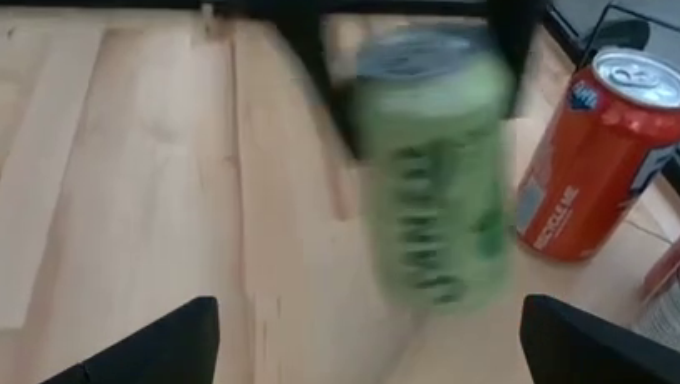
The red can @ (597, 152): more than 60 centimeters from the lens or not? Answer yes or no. no
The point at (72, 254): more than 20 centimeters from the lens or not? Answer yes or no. yes
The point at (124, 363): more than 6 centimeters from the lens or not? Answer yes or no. yes
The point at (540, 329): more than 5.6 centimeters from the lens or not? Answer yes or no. yes
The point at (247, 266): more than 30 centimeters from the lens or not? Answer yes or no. yes
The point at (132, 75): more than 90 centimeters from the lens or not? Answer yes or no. no
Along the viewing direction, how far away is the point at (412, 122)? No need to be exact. 20 centimeters
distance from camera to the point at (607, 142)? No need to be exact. 29 centimeters
